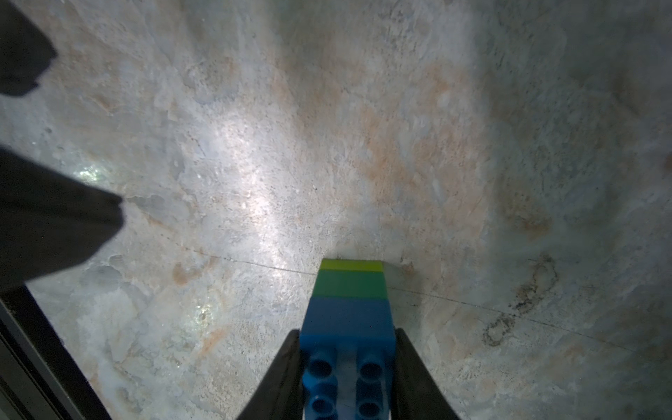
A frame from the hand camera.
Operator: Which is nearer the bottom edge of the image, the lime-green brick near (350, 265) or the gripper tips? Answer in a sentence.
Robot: The gripper tips are nearer the bottom of the image than the lime-green brick near (350, 265).
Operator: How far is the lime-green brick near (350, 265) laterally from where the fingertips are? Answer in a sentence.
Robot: Measured left/right from the fingertips, the lime-green brick near (350, 265) sits 0.4 cm right.
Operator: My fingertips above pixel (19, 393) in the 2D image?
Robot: Yes.
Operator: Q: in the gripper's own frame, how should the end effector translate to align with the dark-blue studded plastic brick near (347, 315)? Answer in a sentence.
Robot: To point right at the dark-blue studded plastic brick near (347, 315), I need to shift 0.2 cm right and 1.2 cm up.
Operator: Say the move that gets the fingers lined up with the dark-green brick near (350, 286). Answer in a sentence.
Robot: The gripper is lined up with the dark-green brick near (350, 286) once it moves 0.4 cm right and 1.0 cm up.
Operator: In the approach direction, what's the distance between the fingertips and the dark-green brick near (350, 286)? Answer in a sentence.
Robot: The dark-green brick near (350, 286) lies ahead of the gripper tips, along the gripper axis, by 1.9 cm.
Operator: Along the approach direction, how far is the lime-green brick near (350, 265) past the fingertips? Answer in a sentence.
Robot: Depth-wise, along the approach, the lime-green brick near (350, 265) lies in front of the fingers by 3.1 cm.
